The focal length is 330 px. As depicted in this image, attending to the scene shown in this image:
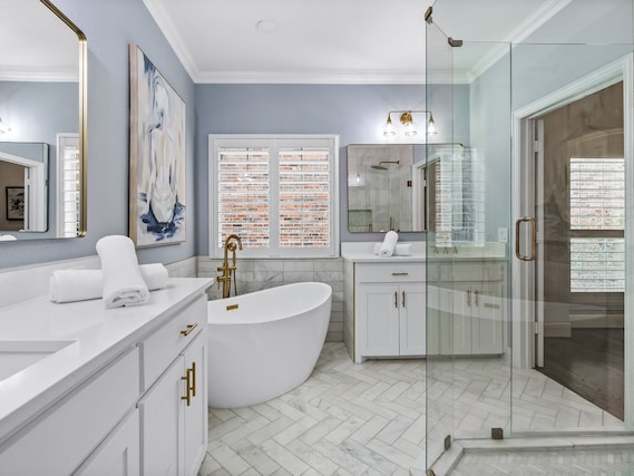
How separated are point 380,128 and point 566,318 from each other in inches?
91.0

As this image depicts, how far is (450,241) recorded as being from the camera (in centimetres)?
156

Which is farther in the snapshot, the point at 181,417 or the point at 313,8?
the point at 313,8

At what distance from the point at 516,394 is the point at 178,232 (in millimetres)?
2302

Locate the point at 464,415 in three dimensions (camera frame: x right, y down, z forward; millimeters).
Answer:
(690, 833, 1553)

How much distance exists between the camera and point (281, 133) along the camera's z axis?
3090mm

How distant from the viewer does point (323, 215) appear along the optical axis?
3127 millimetres

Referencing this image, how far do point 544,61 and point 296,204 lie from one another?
2088 millimetres

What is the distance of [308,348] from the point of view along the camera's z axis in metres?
2.29

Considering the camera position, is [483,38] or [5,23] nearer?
[5,23]

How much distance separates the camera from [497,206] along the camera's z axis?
4.96 feet

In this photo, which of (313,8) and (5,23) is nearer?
(5,23)

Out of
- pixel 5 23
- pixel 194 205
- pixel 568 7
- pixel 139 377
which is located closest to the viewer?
pixel 139 377

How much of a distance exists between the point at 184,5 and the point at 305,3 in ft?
2.59

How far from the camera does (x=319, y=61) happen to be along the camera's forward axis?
2878 millimetres

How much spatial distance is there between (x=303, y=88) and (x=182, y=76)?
108cm

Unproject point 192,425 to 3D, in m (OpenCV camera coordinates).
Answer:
(-0.49, 0.74, 1.28)

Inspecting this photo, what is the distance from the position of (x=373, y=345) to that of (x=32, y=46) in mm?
2639

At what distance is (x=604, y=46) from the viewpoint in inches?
48.9

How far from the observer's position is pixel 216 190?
3.05 meters

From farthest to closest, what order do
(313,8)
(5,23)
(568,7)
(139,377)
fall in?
(313,8) → (568,7) → (5,23) → (139,377)

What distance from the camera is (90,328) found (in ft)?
2.59

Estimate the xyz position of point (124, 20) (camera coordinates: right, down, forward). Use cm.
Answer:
(-102, -115, 171)
